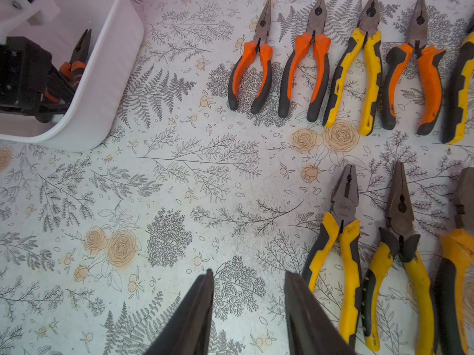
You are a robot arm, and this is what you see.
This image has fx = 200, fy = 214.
direction to move the yellow-and-black pliers at <399, 238> to reach the white storage box at <79, 130>, left or right: left
Vertical direction of the yellow-and-black pliers at <399, 238> from the white storage box at <79, 130> in the frame: down
